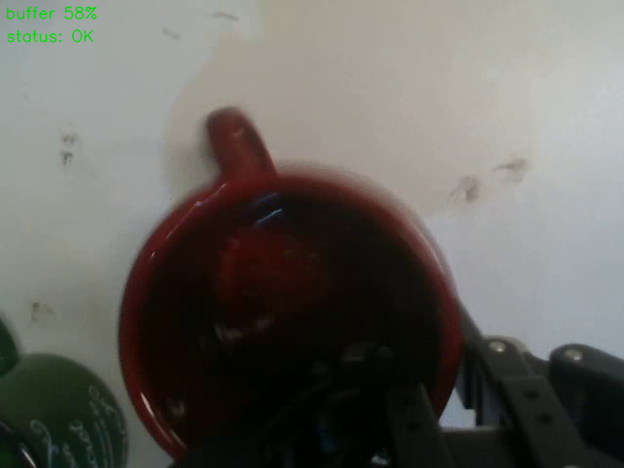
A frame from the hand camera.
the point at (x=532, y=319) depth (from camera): 25.6 cm
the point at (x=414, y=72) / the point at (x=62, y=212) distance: 16.7 cm
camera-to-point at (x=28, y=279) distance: 26.9 cm
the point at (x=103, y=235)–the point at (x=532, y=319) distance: 19.2 cm
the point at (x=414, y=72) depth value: 25.3 cm
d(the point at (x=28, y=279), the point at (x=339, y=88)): 16.4 cm
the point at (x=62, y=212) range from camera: 26.6 cm
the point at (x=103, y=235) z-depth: 26.6 cm
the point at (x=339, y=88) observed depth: 25.6 cm
